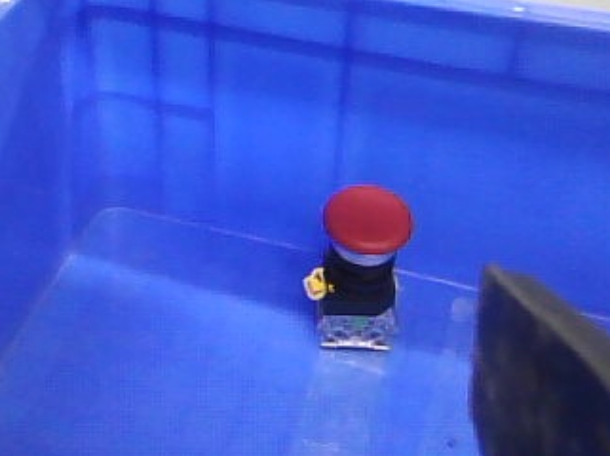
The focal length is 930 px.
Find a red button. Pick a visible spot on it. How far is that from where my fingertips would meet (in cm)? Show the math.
Where the fingertips would meet: pixel (224, 351), depth ≈ 11.7 cm
Red button: pixel (369, 221), depth ≈ 39.0 cm
Forward = object depth − fingertip depth = 39.0 − 11.7 = 27.3 cm
Right of the fingertips ≈ 6.3 cm
Down from the fingertips ≈ 2.0 cm
Total distance = √(forward² + right² + down²) = √(27.3² + 6.3² + 2.0²) = 28.1 cm
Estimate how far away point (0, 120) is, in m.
0.386
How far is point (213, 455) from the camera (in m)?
0.386
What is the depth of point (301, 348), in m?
0.429
